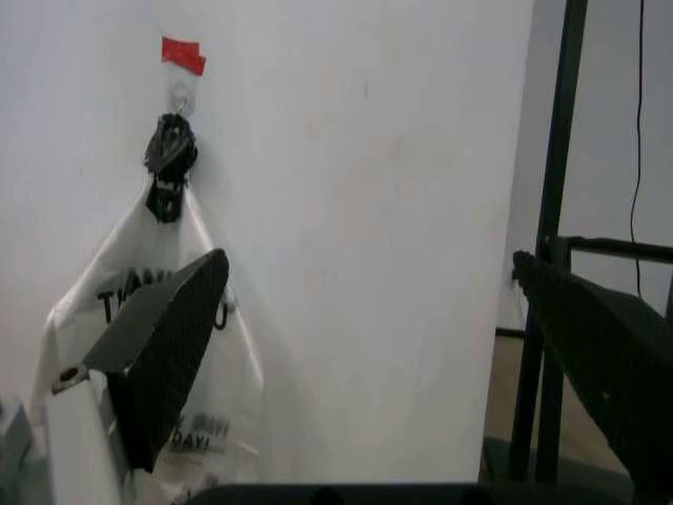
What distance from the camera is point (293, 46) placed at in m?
0.48

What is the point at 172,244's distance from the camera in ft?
1.55

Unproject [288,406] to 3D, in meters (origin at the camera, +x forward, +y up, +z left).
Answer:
(0.516, -0.171, 0.066)

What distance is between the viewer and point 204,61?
47.4cm

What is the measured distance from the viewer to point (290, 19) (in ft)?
1.58

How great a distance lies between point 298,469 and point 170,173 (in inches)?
14.66

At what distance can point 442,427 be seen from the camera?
54.5cm

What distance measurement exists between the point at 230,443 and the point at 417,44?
0.50m

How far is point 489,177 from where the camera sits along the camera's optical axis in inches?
20.72

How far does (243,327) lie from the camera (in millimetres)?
450

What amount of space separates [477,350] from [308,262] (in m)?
0.29

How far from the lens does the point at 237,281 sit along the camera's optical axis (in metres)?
0.50

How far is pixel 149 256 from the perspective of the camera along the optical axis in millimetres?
469

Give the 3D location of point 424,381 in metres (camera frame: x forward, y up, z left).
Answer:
(0.538, -0.148, -0.145)

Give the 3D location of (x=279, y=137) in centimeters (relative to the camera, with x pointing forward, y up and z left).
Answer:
(49.1, 12.7, 7.6)

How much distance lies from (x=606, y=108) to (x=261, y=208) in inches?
76.94

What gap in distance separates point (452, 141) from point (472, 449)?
1.220 feet

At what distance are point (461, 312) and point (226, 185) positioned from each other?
38.4cm

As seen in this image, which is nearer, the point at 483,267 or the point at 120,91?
the point at 120,91
